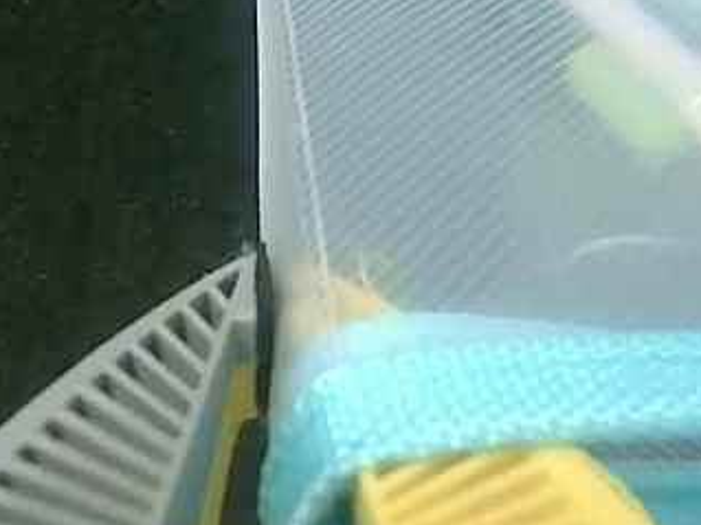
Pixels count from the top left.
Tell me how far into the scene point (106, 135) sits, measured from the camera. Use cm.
24.7
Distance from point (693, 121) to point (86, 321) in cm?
14.5
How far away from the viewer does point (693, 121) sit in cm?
18.8
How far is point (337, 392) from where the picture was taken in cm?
10.4
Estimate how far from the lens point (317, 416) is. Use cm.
10.4
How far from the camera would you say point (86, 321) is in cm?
24.2
